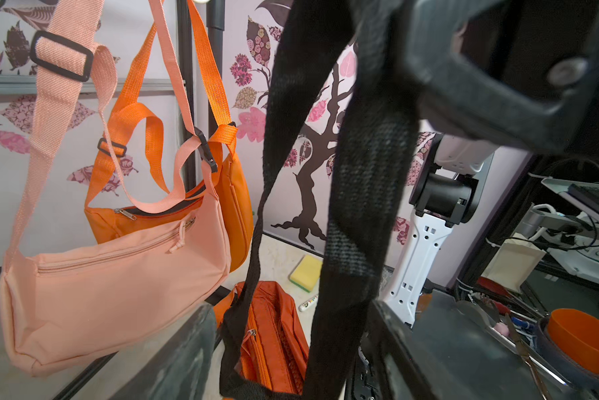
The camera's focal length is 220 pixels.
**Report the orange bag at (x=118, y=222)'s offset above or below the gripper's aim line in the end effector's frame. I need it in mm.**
down by 114

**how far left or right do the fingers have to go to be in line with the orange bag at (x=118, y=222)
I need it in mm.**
left by 271

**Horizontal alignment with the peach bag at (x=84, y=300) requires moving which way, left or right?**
left

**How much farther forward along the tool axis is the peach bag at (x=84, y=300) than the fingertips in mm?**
126

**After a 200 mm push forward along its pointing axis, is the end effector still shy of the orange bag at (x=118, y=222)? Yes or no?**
yes

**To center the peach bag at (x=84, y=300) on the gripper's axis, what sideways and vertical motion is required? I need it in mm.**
left by 250, down by 148

